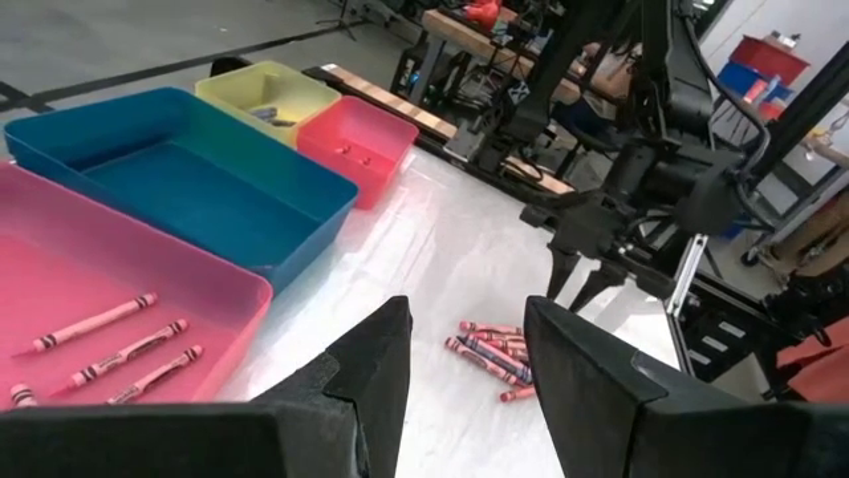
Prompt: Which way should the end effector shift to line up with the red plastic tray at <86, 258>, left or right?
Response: Left

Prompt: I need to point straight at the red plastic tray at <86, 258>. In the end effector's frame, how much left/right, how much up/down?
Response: 29.1 cm to the left, 7.5 cm down

